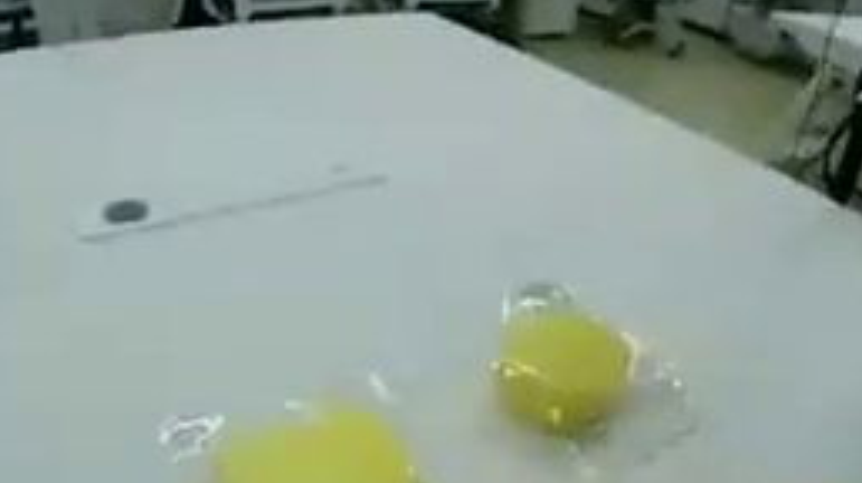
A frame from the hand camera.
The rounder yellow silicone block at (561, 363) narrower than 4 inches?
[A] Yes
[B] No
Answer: A
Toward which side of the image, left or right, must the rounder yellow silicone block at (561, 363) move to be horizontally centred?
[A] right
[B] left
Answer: B
